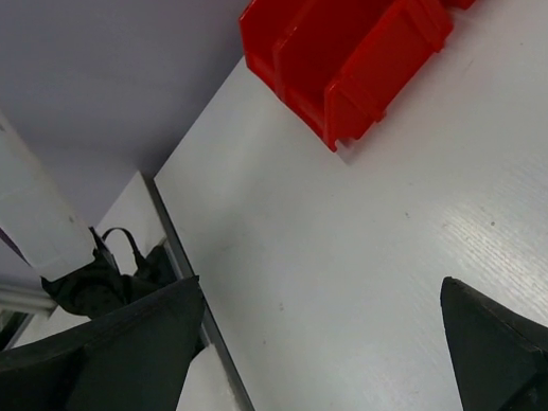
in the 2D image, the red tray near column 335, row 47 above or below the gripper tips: above
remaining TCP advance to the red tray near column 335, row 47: 38 centimeters
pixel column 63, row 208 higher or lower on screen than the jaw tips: higher
